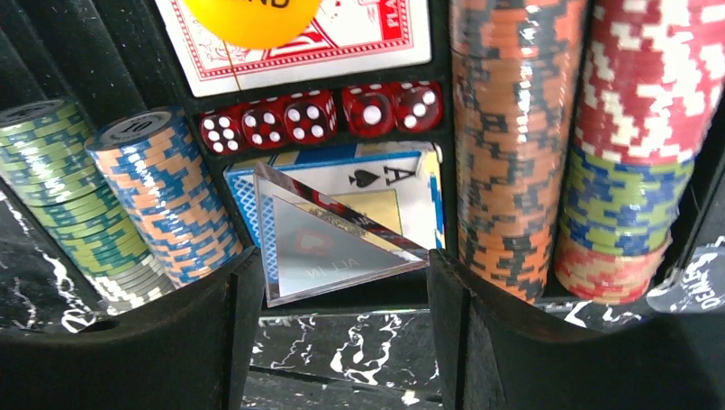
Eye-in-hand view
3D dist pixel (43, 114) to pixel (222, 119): 6.8 cm
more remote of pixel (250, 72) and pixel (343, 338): pixel (343, 338)
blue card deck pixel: (389, 193)
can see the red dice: yes
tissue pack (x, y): not in view
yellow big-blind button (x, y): (249, 6)
